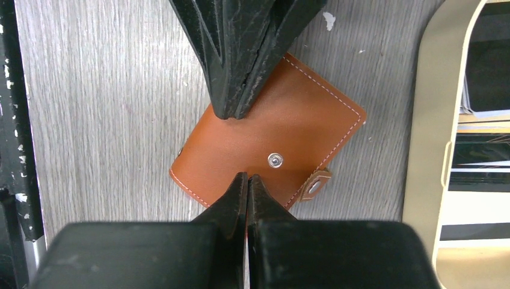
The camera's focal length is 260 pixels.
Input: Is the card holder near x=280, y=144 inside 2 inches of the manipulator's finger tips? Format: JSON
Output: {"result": true}
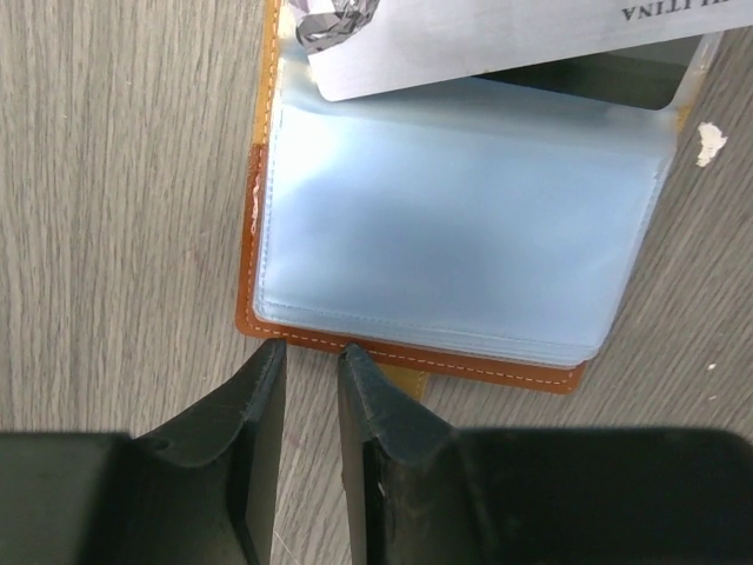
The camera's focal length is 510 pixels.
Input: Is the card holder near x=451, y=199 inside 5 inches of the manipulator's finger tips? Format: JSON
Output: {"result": true}
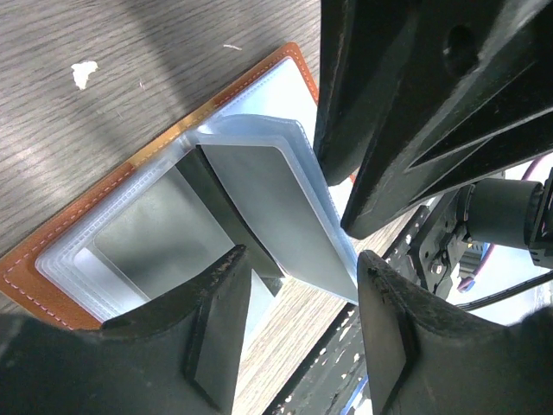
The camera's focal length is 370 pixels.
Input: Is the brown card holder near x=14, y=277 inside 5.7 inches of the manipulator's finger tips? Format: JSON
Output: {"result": true}
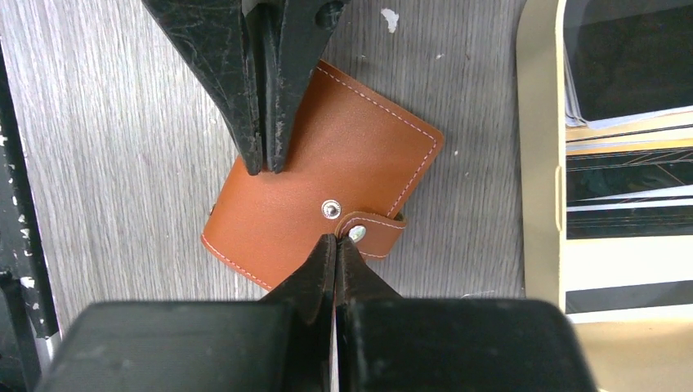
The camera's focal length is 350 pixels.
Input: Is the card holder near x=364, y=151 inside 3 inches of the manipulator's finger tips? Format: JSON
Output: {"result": true}
